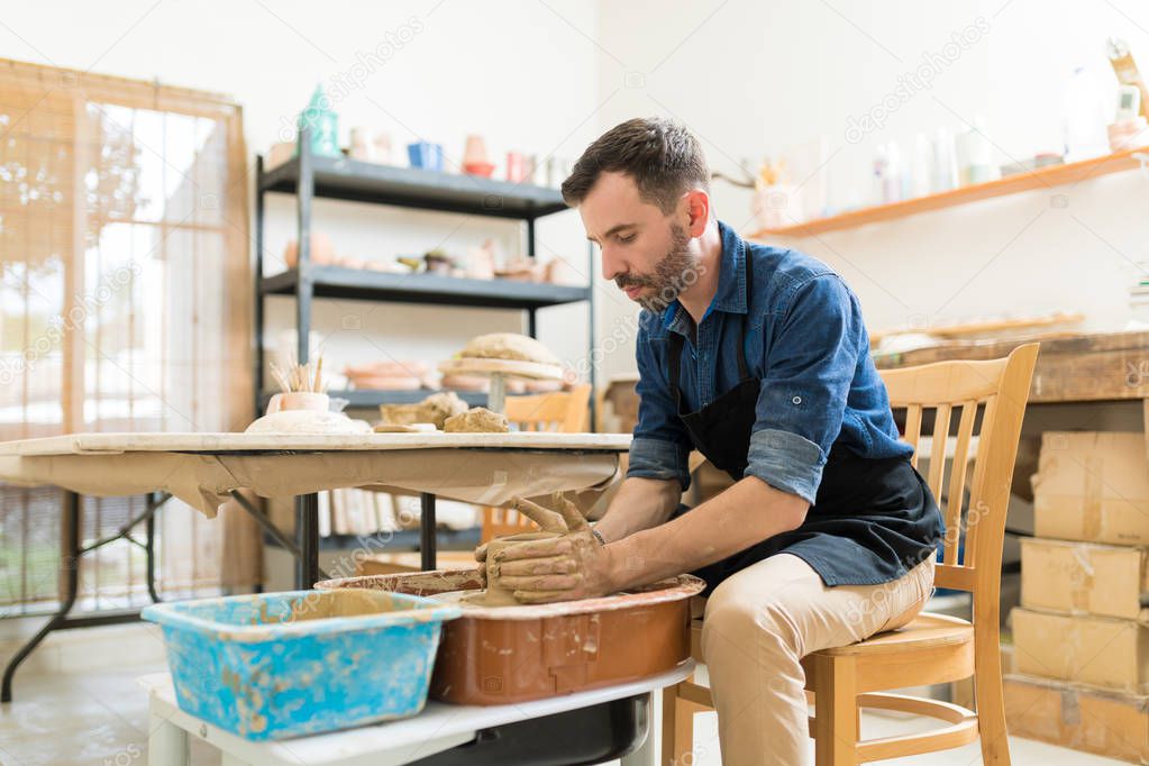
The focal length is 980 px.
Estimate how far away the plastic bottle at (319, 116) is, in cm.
426.6
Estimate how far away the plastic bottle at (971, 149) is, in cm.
351.6
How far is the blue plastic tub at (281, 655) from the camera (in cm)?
92.4
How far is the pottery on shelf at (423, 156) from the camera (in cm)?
457.4
